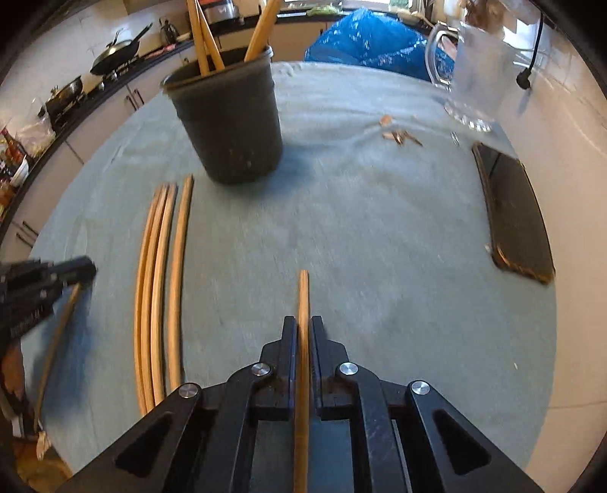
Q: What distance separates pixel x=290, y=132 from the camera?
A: ~21.0 centimeters
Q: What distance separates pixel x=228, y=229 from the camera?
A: ~16.3 centimeters
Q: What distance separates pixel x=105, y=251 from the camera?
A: ~17.0 centimeters
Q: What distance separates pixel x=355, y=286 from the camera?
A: ~13.6 centimeters
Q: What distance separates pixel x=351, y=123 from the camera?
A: ~21.0 centimeters
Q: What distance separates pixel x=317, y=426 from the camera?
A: ~10.3 centimeters
